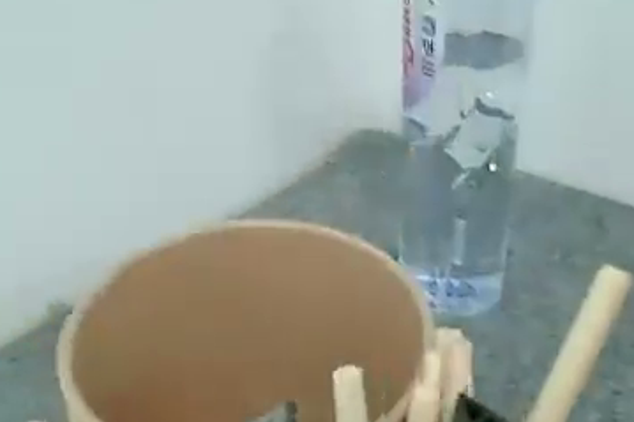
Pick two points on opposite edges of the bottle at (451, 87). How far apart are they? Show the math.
True span ≈ 6.7 cm
Opposite edges: (402, 85), (522, 91)
Apparent span = √((522 − 402)² + (91 − 85)²) = 120 px
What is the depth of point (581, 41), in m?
0.567
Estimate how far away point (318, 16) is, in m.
0.623
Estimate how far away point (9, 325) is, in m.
0.493
